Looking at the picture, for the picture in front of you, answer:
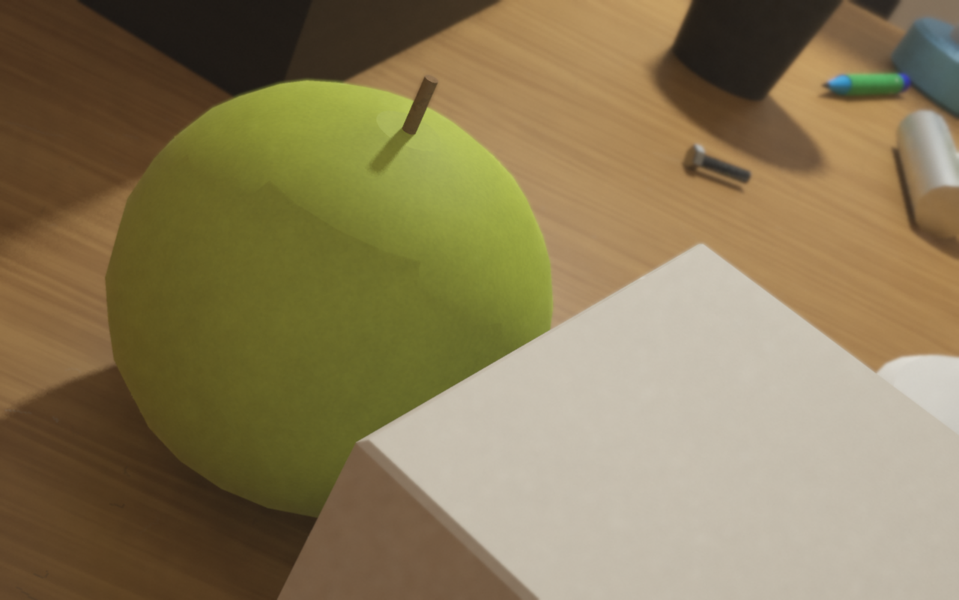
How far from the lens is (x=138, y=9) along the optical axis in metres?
0.315

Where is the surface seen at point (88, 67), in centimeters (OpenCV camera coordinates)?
(-11.1, -6.6, 29.5)

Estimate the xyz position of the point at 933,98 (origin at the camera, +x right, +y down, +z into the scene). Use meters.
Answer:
(0.309, -0.137, 0.704)

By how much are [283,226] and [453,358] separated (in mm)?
33

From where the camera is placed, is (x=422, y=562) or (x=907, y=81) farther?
(x=907, y=81)

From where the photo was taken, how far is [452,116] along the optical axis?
370 millimetres

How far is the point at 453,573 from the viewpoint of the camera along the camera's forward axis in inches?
4.04

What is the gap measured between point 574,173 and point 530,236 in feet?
0.655

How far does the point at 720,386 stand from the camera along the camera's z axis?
0.142m

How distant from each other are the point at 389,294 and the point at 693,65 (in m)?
0.410

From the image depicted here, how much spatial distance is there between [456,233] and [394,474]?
0.068m

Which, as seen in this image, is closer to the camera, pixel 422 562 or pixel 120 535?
pixel 422 562

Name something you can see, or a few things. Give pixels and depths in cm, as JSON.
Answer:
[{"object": "marker", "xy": [867, 84], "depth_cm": 62.8}]

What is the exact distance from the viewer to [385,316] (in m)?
0.157

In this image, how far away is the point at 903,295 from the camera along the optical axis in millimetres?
418

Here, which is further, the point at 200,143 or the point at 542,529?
the point at 200,143

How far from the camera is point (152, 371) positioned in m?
0.166

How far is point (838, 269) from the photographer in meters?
0.410
